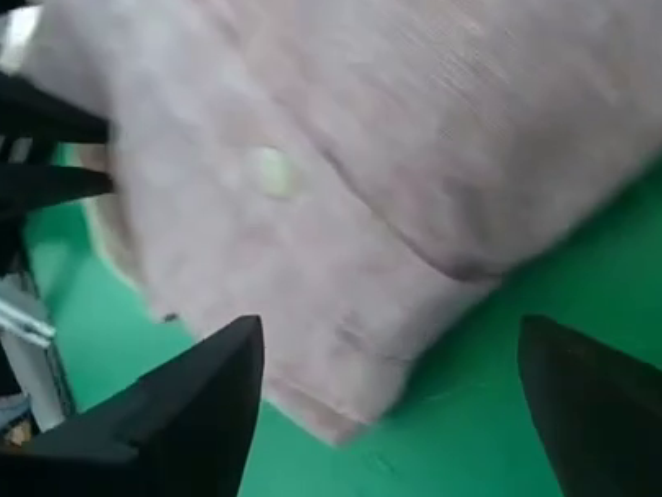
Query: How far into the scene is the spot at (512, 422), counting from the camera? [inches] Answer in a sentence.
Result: The spot at (512, 422) has a depth from the camera of 6.3 in.
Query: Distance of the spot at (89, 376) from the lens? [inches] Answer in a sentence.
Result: Looking through the camera, the spot at (89, 376) is about 13.6 in away.
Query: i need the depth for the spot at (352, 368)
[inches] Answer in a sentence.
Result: The spot at (352, 368) has a depth from the camera of 6.4 in.
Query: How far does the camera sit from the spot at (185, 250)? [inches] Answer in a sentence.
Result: The picture puts the spot at (185, 250) at a depth of 8.0 in.
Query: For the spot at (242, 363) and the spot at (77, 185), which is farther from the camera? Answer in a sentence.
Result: Checking the spot at (242, 363) against the spot at (77, 185), the farther from the camera turns out to be the spot at (77, 185).
